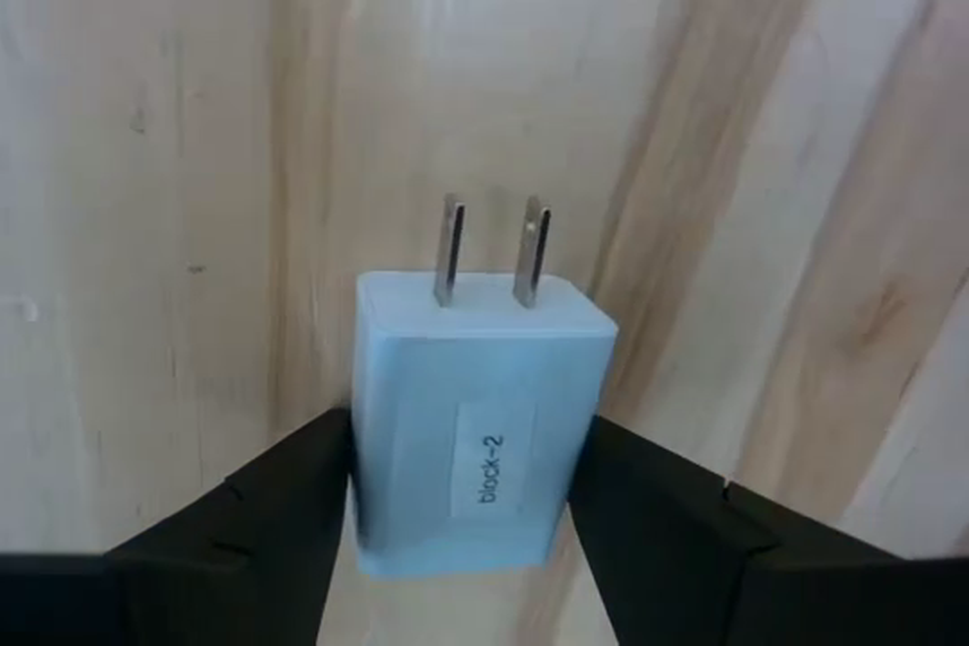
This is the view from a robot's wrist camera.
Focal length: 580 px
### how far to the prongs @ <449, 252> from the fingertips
The gap is 0.042 meters.

